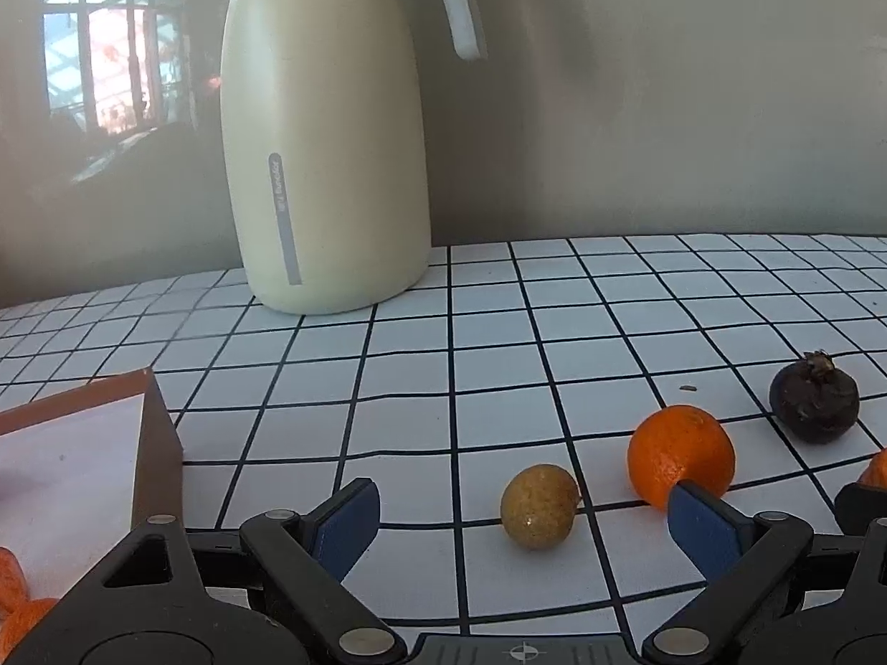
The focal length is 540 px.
**If this photo were rotated 90 degrees counterclockwise, would the orange fruit at [682, 443] be above or below the brownish-yellow round fruit at [538, 501]? Answer in JSON.**
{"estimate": "above"}

**To have a horizontal scan of the image reach the orange fruit at [682, 443] before the brownish-yellow round fruit at [538, 501], should it begin at the right or left edge? Answer in JSON.**
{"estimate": "right"}

**Suppose the wrist-camera picture is spun 180 degrees. Of the dark brown fruit at [813, 398] or the brownish-yellow round fruit at [538, 501], which ends up closer to the image's top? Answer in JSON.**
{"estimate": "the brownish-yellow round fruit"}

**Is it false that the dark brown fruit at [813, 398] sits left of the photo's centre? Answer in JSON.**
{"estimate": "yes"}

